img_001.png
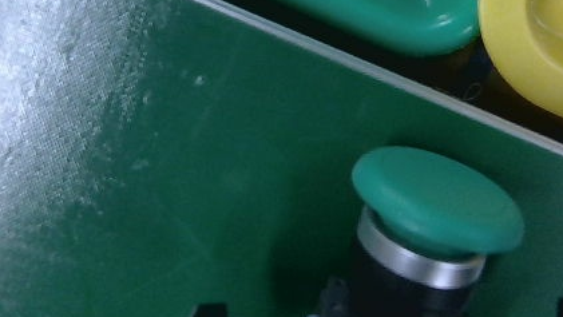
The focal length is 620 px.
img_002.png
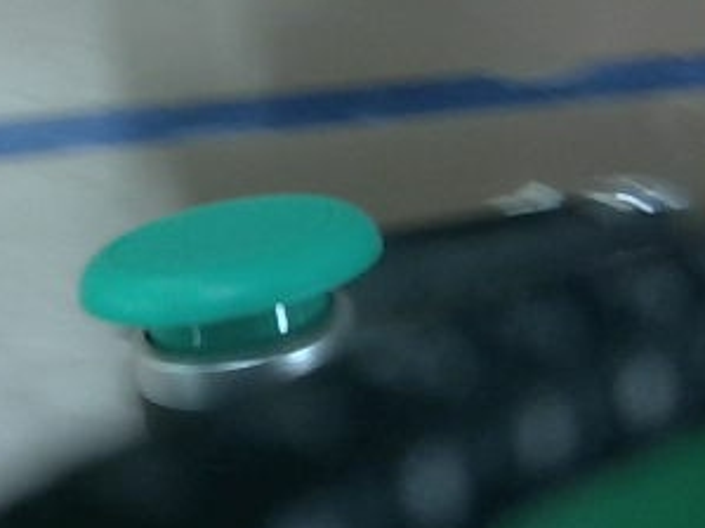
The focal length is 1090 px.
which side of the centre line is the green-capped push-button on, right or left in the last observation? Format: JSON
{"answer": "left"}
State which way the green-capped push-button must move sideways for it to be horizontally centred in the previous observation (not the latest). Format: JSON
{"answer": "left"}
